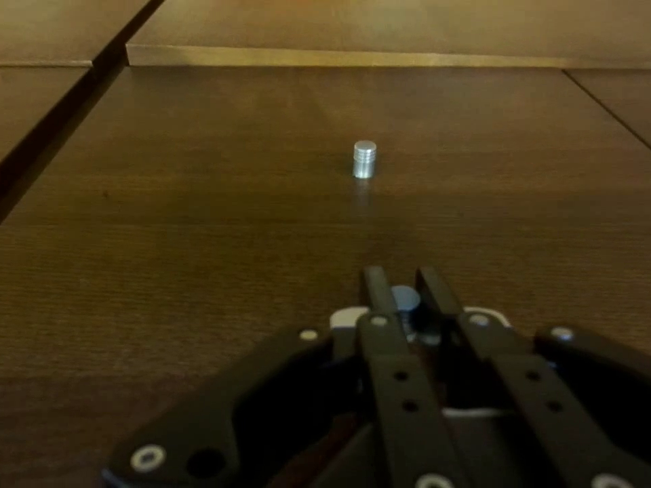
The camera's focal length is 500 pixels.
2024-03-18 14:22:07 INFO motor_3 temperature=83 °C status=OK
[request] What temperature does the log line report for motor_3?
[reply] The log line reports a temperature of 83 °C for motor_3.
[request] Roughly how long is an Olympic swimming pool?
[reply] 50 metres
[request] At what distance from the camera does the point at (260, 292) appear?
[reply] 196 mm
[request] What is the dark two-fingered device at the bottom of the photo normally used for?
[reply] It is normally used for grasping and holding objects.
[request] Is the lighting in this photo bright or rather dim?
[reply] The lighting is rather dim.
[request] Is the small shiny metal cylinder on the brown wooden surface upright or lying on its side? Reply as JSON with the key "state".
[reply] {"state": "upright"}
